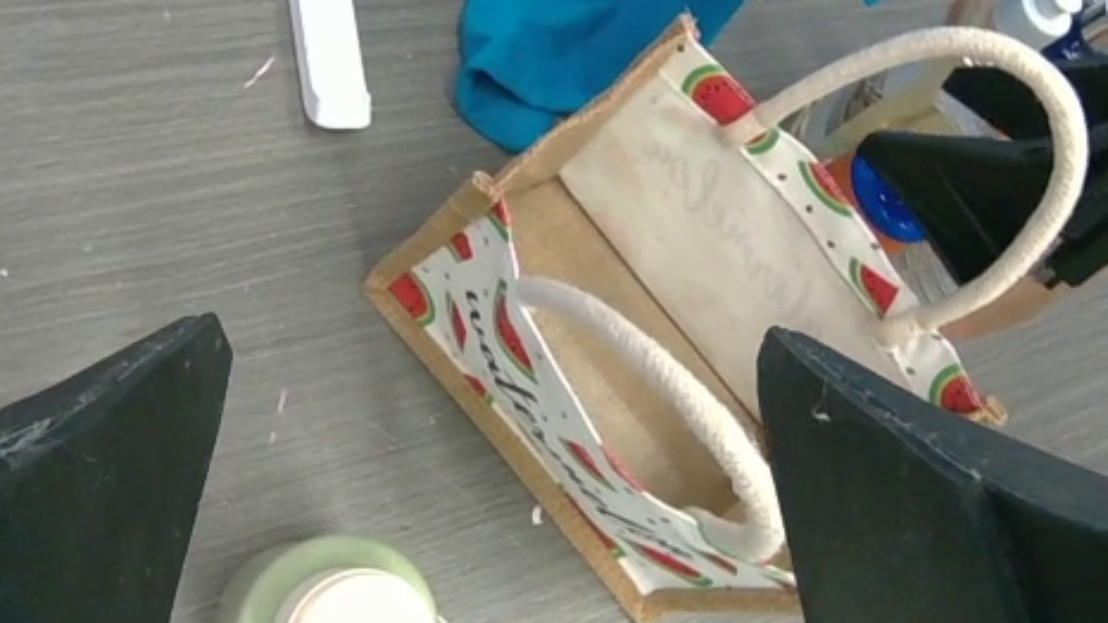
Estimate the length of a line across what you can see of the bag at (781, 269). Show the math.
Actual span: about 28.6 cm
Edges: (523, 482), (1039, 58)
Span in the image = sqrt((1039 - 523)^2 + (482 - 58)^2) = 668 px
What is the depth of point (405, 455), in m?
0.453
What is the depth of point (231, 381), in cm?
43.7
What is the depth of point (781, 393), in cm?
13.8
